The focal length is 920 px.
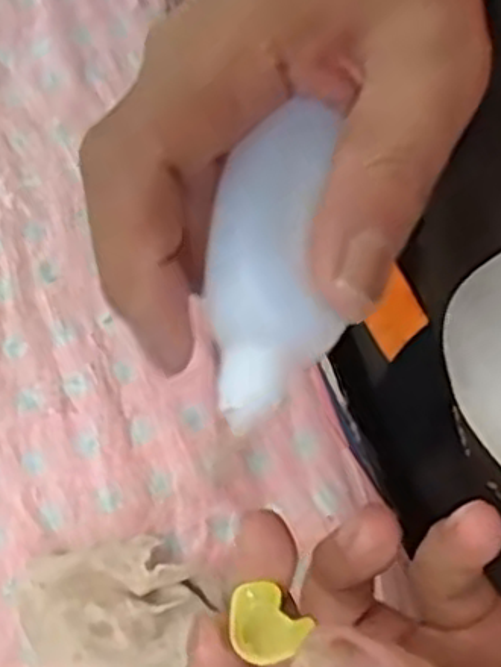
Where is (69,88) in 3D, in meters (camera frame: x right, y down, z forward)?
(-0.075, -0.100, 0.378)

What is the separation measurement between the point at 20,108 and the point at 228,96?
19.0 centimetres

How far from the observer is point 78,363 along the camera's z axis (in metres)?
0.33

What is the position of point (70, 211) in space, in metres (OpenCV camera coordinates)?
(-0.070, -0.047, 0.355)

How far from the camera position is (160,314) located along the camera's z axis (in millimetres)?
211

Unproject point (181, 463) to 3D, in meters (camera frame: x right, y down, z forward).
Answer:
(-0.024, 0.045, 0.318)

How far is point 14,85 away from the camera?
379 millimetres

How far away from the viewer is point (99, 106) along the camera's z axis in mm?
377

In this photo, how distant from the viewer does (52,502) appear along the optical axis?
30.7 cm

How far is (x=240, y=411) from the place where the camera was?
0.705 ft

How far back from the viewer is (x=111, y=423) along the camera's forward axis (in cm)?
32.2

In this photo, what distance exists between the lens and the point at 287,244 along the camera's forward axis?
224 mm

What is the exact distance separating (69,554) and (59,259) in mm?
115

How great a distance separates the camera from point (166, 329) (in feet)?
0.70

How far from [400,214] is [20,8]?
0.800 feet
